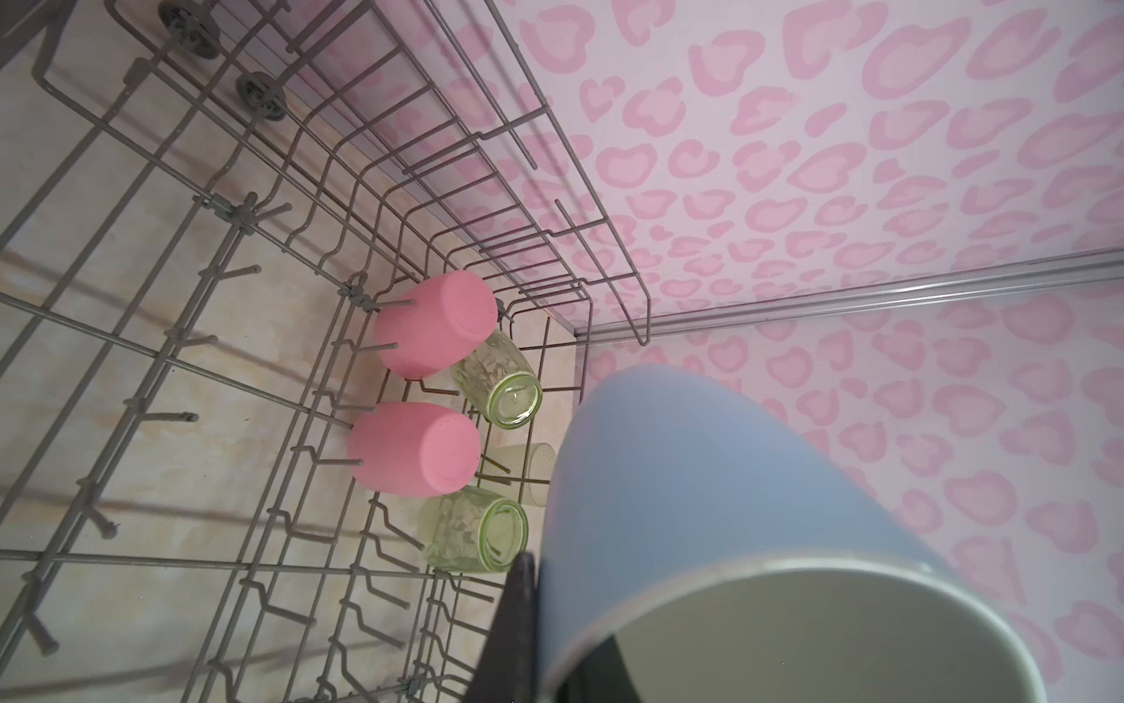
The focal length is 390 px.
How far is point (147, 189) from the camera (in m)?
0.271
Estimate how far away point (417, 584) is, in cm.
44.7
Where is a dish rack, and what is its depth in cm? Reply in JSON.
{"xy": [278, 194], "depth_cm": 34.3}
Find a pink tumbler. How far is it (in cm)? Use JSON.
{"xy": [439, 328], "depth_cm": 31.9}
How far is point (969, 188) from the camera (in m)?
0.470
